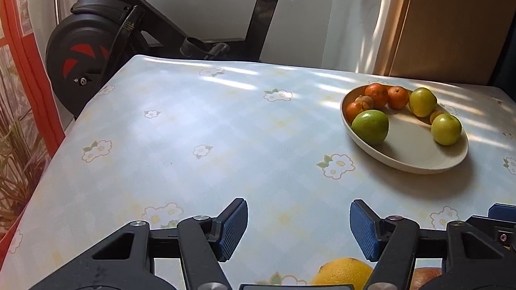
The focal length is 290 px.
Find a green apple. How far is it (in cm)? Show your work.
Pixel: (370, 125)
Edge pixels: (358, 114), (385, 136)
Span in the image = √((385 - 358)² + (136 - 114)²) = 35 px
Physical span ≈ 4.5 cm
Distance = focal length × physical span / span in the image = 290 × 4.5 / 35 = 37.3 cm
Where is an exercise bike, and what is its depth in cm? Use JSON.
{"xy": [99, 36], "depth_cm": 72.9}
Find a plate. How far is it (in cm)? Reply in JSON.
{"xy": [409, 148], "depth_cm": 38.0}
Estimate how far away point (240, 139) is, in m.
0.36
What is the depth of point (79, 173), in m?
0.28
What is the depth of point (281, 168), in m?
0.33
